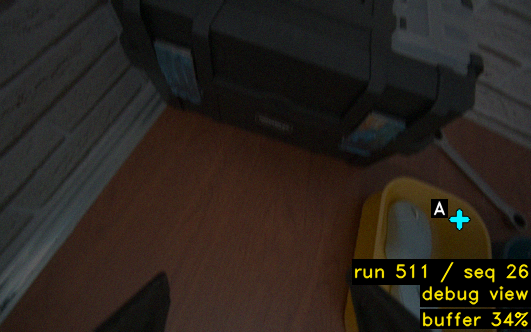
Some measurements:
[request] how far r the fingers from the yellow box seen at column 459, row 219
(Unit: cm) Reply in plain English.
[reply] Distance from the fingertips to the yellow box seen at column 459, row 219: 36.0 centimetres.
